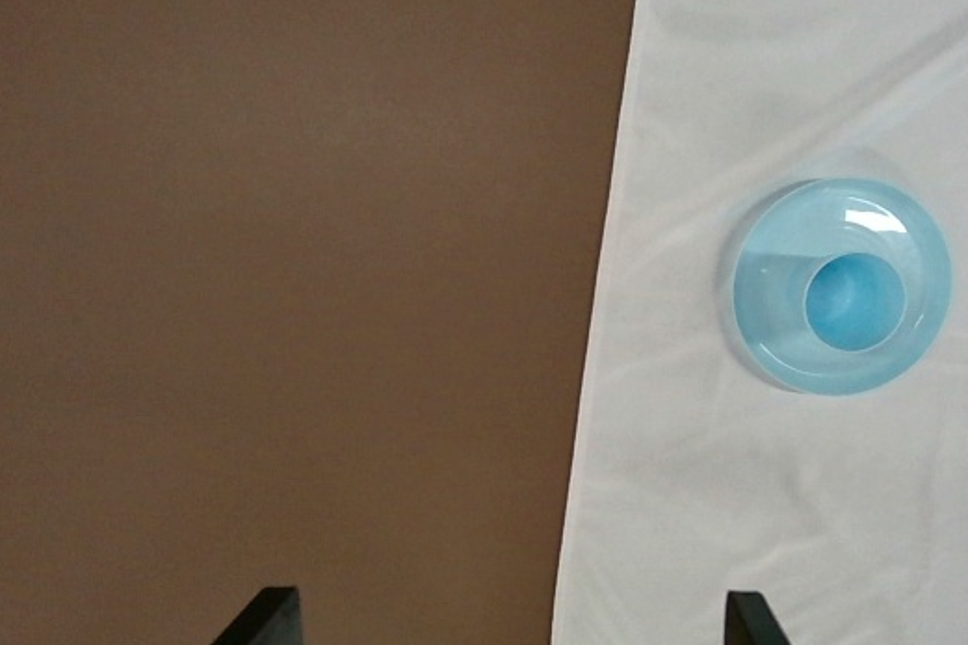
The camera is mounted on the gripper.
Let's figure out how wide the blue plate at 842,276 is. 18.1 cm
